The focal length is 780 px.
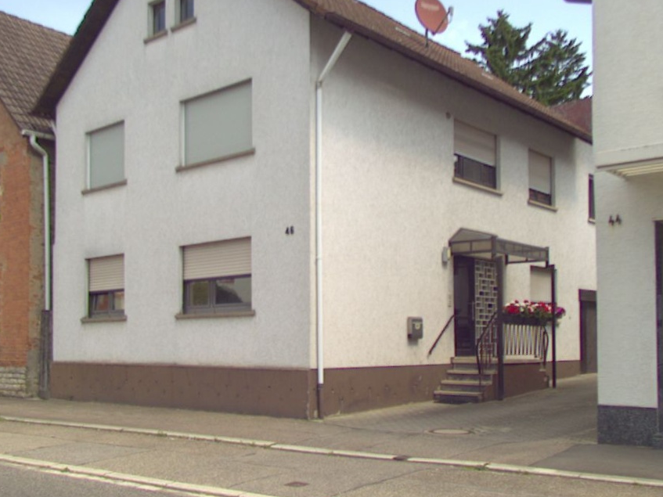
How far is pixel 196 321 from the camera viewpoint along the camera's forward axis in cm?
1425

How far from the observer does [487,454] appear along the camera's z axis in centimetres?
904

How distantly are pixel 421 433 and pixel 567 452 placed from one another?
253 cm

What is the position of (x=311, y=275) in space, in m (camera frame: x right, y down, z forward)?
(-0.34, 0.42, 12.58)

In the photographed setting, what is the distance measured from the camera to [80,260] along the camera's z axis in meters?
16.9

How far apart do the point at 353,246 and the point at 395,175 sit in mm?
1912

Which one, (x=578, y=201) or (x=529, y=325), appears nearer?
(x=529, y=325)

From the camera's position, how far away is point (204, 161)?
47.8ft

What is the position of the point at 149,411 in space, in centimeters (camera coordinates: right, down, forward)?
(-351, 305, 1468)

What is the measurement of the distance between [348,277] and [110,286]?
18.9 ft

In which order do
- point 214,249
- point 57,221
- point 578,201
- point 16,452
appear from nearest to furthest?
point 16,452 → point 214,249 → point 57,221 → point 578,201

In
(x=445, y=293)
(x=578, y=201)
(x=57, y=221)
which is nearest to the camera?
(x=445, y=293)

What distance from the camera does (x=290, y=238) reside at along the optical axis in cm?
1291

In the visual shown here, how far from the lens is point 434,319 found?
15298mm

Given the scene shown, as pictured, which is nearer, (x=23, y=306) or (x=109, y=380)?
(x=109, y=380)

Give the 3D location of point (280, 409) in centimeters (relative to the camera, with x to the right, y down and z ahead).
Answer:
(-84, 258, 1265)

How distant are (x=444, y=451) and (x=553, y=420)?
11.8 ft

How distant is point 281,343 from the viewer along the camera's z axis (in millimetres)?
12826

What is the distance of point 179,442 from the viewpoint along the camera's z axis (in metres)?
10.9

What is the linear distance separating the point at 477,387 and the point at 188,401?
5.44 m

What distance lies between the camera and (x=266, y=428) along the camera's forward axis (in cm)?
1169

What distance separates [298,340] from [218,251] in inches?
102

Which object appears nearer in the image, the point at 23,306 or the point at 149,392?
the point at 149,392
